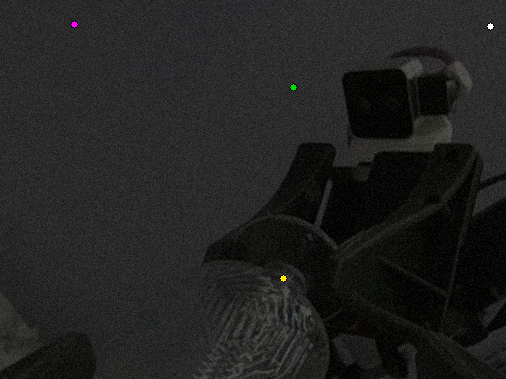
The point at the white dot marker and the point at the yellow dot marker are 0.636 metres apart.
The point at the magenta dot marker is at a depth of 0.800 metres.
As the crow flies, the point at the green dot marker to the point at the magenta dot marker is 0.275 metres.
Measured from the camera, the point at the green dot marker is 0.791 metres away.
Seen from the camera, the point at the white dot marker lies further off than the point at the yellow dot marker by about 0.530 metres.
